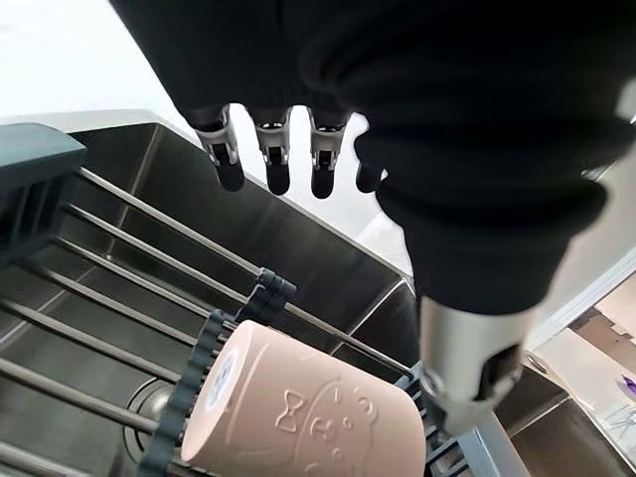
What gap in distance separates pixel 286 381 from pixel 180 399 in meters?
0.073

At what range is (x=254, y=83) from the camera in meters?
0.072

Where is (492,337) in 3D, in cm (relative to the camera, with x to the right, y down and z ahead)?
(3.5, 1.7, 6.5)

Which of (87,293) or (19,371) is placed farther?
(87,293)

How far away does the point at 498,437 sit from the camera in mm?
213

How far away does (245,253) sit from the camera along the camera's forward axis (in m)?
0.386

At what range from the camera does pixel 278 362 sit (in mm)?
144

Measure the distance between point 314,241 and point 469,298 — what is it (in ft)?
1.070

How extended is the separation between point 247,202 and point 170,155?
0.095 metres

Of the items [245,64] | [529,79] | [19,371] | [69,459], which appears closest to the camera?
[529,79]

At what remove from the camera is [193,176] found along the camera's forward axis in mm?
354

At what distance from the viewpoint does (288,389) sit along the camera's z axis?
13.8 centimetres

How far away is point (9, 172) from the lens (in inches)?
5.14

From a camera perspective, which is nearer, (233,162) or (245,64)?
(245,64)

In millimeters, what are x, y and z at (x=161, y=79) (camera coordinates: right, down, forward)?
(-39, -42, 75)

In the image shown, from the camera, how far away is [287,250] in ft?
1.280

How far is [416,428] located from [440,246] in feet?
0.442

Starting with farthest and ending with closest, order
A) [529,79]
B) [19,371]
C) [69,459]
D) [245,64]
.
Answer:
[69,459] > [19,371] > [245,64] > [529,79]

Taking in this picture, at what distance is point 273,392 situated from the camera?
0.442 feet

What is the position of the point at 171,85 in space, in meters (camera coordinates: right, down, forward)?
(-0.038, -0.042, 0.076)

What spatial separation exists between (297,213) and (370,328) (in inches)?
7.21

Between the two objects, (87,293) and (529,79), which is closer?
(529,79)

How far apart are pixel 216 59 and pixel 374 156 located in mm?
40
